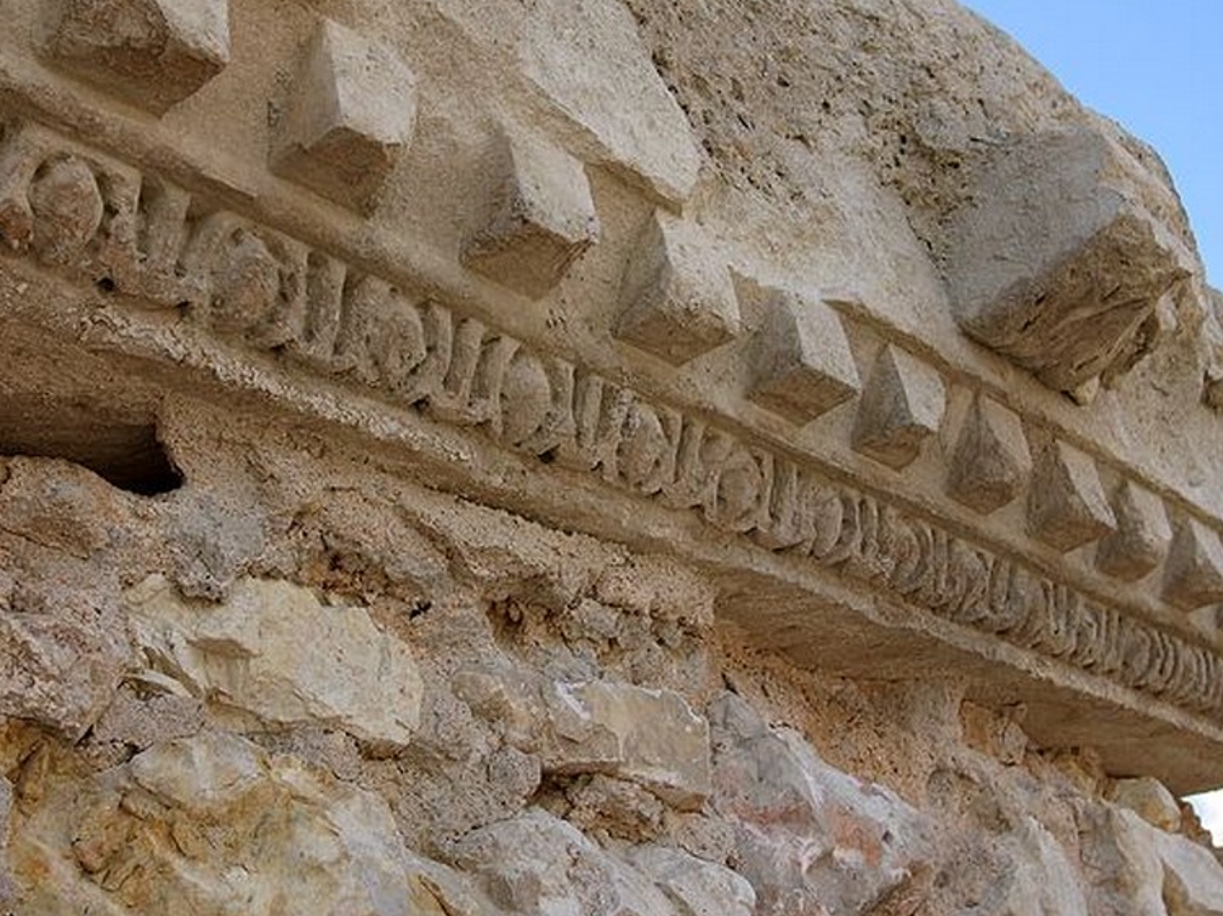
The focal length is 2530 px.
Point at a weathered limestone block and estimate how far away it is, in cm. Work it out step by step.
Position in the image: (232, 869)
Edge pixels: (18, 843), (470, 913)
Span in the image = sqrt((470 - 18)^2 + (913 - 843)^2) = 457 px
Real span: about 21.7 cm
Depth = focal length * real span / span in the image = 2530 * 21.7 / 457 = 120.1 cm
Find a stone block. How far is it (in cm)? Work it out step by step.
Position in the image: (281, 656)
Edge pixels: (131, 610), (421, 700)
Span in the image = sqrt((421 - 131)^2 + (700 - 610)^2) = 304 px
Real span: about 15.3 cm
Depth = focal length * real span / span in the image = 2530 * 15.3 / 304 = 127.3 cm
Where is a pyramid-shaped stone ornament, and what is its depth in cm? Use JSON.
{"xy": [142, 8], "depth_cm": 115.5}
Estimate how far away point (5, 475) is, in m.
1.223
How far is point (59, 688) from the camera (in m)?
1.171
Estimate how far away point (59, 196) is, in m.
1.157
